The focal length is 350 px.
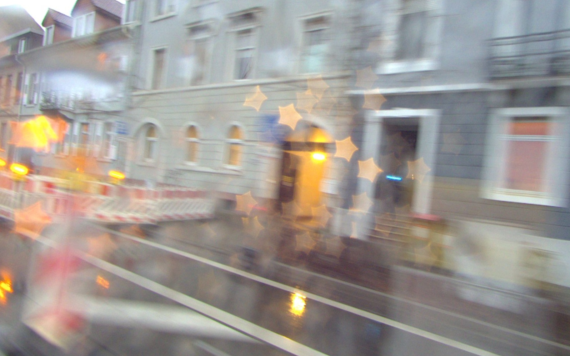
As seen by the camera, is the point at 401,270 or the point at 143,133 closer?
the point at 401,270

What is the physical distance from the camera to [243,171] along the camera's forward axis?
1416cm

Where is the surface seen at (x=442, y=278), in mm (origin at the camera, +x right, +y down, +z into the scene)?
(2876, 1757, 6193)

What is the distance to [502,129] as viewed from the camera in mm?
8970

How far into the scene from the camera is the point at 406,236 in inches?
406

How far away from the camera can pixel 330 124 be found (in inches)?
473

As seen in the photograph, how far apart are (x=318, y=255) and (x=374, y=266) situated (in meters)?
1.24

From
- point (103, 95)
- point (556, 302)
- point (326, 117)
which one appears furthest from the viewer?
point (103, 95)

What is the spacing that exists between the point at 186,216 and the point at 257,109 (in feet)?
16.8

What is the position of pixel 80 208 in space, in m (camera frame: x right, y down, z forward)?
(-1.61, 0.24, 2.86)

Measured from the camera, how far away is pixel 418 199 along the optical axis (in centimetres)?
1008

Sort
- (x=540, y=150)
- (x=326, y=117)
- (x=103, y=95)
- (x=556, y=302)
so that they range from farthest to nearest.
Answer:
(x=103, y=95), (x=326, y=117), (x=540, y=150), (x=556, y=302)

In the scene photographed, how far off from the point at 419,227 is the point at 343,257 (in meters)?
3.69

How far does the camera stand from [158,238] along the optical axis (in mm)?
10472

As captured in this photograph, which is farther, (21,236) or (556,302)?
(21,236)

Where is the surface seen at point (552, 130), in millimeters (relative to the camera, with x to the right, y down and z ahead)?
(6660, -1129, 8461)

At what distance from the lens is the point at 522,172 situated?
878 cm

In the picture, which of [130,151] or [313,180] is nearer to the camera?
[313,180]

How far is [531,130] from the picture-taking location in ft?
28.8

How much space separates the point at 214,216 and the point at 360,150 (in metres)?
5.29

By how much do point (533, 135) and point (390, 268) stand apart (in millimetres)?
5214

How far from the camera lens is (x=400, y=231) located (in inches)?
418

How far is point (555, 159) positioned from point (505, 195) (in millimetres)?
1356
